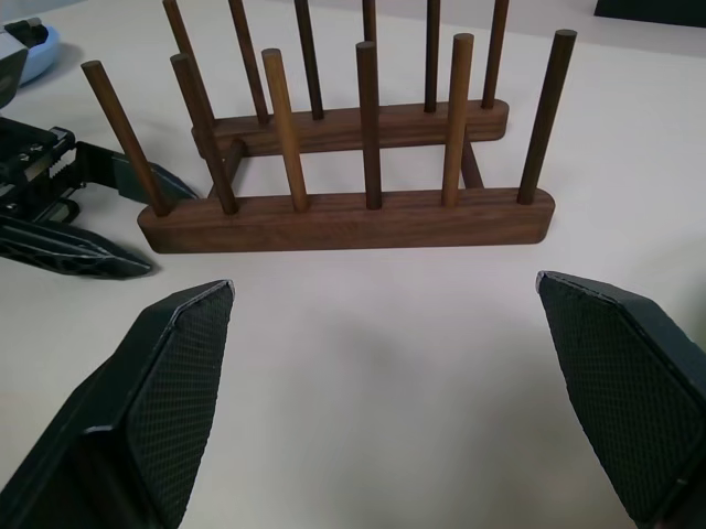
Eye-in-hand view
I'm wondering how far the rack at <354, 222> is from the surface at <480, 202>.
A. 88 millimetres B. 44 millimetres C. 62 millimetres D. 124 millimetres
C
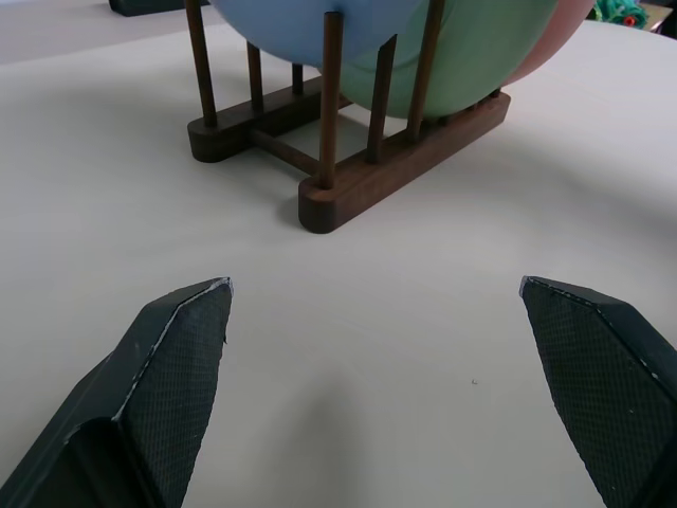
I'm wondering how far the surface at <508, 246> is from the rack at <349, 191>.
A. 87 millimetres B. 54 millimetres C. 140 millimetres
A
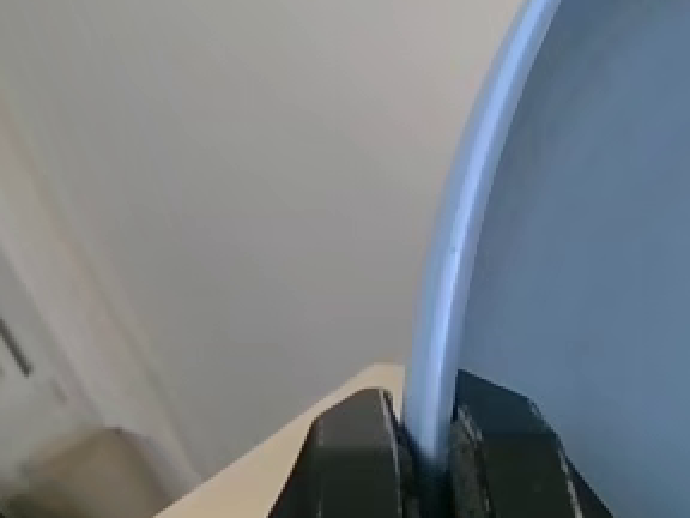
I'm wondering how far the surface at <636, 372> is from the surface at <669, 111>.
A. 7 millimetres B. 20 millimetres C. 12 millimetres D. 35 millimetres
D
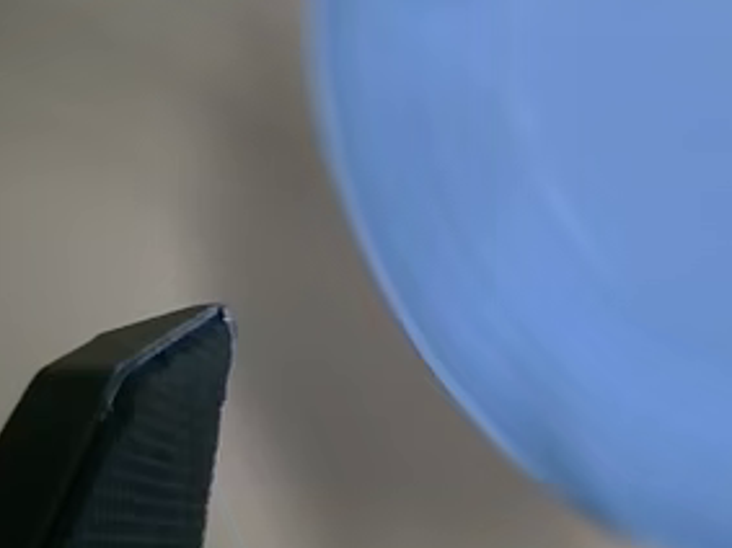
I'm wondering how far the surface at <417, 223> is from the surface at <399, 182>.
7 millimetres
